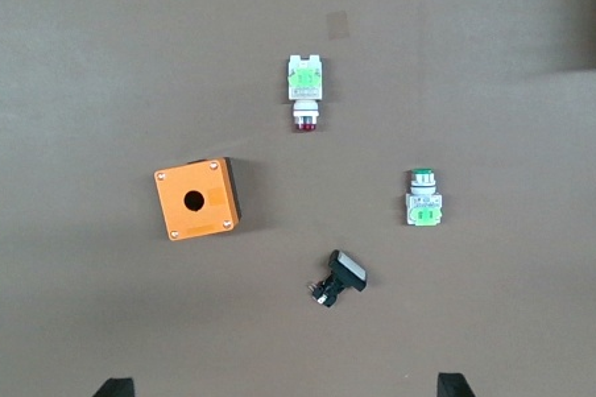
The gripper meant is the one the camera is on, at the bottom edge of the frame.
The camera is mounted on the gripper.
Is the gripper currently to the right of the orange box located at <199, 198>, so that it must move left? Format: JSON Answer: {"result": true}
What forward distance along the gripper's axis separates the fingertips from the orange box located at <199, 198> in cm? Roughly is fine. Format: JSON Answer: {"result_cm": 39}
